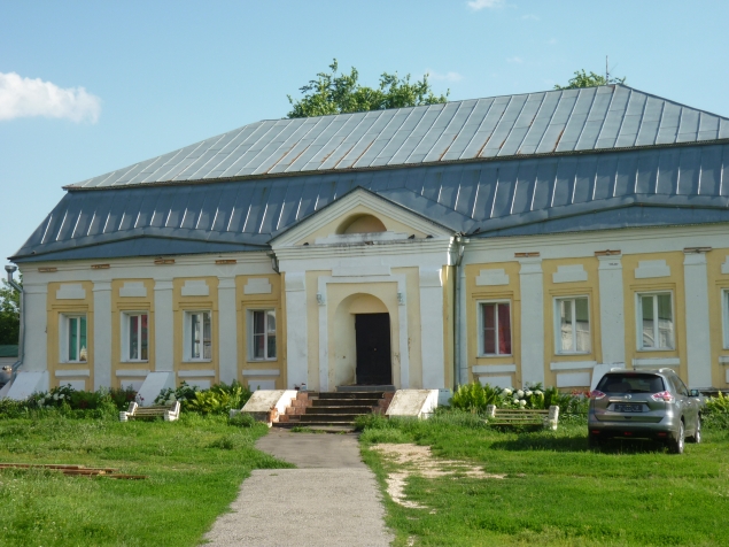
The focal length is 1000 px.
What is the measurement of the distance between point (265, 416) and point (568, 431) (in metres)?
6.76

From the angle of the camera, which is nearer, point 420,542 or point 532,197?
point 420,542

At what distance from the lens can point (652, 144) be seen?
76.9 ft

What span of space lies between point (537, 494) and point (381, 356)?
1239 centimetres

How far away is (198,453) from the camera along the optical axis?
693 inches

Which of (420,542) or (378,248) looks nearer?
(420,542)

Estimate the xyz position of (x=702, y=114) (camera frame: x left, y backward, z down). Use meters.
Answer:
(-8.32, -24.73, -3.92)

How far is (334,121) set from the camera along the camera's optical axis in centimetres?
3073

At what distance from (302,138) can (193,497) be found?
1792cm

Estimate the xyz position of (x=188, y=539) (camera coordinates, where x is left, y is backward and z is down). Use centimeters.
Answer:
(184, -1051, 278)

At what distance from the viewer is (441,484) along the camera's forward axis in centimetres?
1414

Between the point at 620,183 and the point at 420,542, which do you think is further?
the point at 620,183

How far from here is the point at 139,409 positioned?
76.4 feet

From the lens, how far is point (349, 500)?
12.8m

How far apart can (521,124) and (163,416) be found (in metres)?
12.0

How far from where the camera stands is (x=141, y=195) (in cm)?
2753

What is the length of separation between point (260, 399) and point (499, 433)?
19.8 ft

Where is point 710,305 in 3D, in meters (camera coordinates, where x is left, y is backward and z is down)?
(-7.60, -22.06, 0.69)

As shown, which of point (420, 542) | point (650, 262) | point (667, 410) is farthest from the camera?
point (650, 262)

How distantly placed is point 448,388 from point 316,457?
6.21 meters

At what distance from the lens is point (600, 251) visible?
22906mm

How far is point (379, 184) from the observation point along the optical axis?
25.5 metres

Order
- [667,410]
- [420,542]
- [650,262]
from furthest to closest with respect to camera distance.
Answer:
[650,262] > [667,410] > [420,542]
